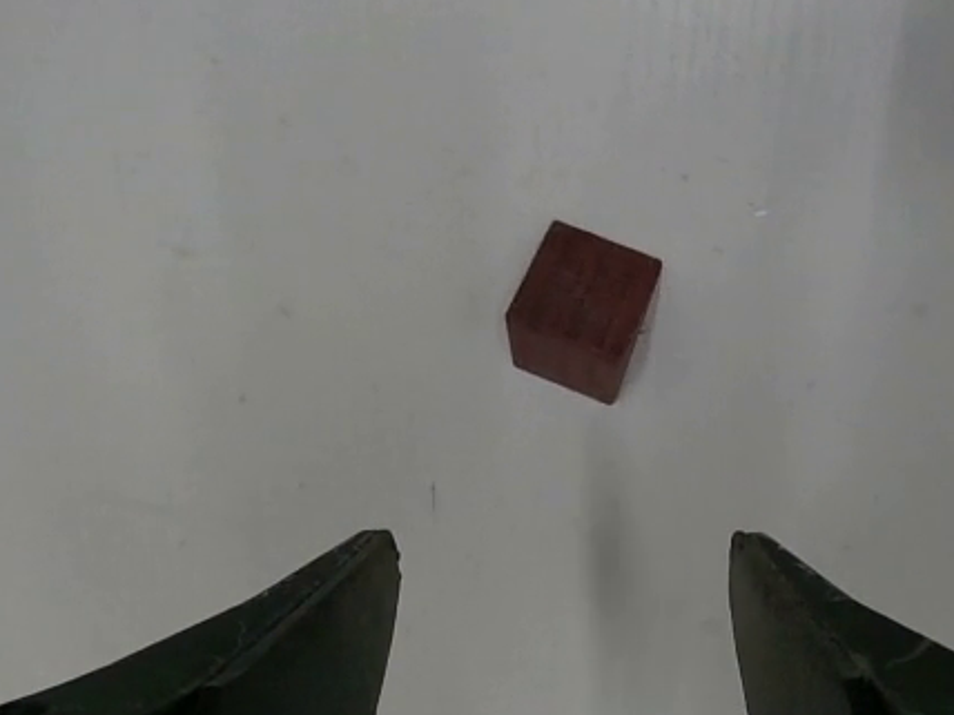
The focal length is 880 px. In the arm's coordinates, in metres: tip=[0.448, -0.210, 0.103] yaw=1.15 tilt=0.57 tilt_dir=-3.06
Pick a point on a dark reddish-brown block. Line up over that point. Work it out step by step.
Dark reddish-brown block: at (576, 312)
Going straight down, the gripper lands at: (666, 399)
Gap right in the image ≈ -0.020 m
Gap up in the image ≈ 0.024 m
Image right, in the arm's axes = (cos(yaw), sin(yaw)) = (cos(1.15), sin(1.15)) = (0.408, 0.913)
Image up, in the arm's axes = (-sin(yaw), cos(yaw)) = (-0.913, 0.408)
Move = gap right × image right + gap up × image up = -0.020 × (0.408, 0.913) + 0.024 × (-0.913, 0.408) = (-0.030, -0.008) m
Target = tip + move = (0.448, -0.210) + (-0.030, -0.008) = (0.418, -0.218) m
Length of the move = √((-0.030)² + (-0.008)²) = 0.031 m
Already lined up (within 0.02 m)? 0.031 ≥ 0.02, so no
